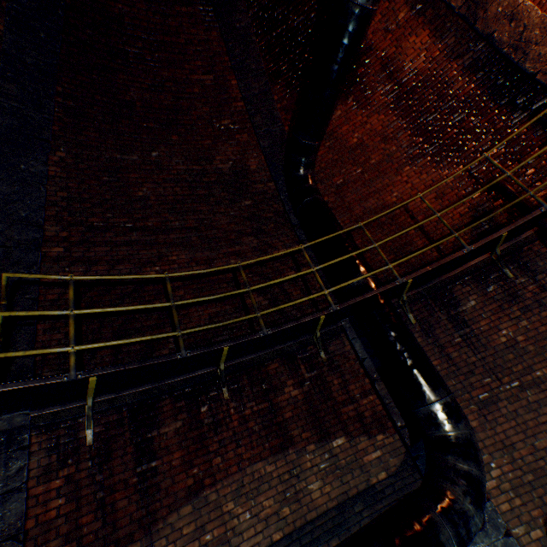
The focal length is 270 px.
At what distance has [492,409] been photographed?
442 cm

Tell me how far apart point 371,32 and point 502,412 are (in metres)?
7.74

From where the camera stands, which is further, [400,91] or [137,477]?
[400,91]

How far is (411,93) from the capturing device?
5977 millimetres

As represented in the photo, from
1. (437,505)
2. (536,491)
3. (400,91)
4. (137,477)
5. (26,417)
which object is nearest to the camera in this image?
(437,505)

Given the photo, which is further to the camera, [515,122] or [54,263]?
[515,122]

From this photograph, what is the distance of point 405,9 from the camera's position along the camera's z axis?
5.63m

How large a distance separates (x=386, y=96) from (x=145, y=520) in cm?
855

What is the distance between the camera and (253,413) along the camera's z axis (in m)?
4.45

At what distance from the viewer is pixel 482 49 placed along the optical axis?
536 centimetres

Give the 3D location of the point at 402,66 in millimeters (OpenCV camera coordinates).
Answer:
(2798, -4479, 5910)

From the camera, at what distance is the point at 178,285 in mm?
5207

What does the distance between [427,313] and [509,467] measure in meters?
2.49

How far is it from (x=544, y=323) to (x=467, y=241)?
1.82 meters

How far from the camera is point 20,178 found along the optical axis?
4215 mm

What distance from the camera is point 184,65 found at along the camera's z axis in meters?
5.80

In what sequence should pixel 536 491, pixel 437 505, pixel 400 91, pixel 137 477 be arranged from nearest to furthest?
pixel 437 505
pixel 137 477
pixel 536 491
pixel 400 91

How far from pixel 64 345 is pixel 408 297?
19.2 ft

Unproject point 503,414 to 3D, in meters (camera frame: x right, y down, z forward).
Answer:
(3.67, 2.25, 4.36)

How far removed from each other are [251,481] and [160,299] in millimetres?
3242

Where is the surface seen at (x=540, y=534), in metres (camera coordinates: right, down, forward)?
(3.66, 3.57, 3.74)

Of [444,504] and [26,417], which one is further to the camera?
[26,417]

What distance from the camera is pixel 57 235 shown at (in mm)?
4484
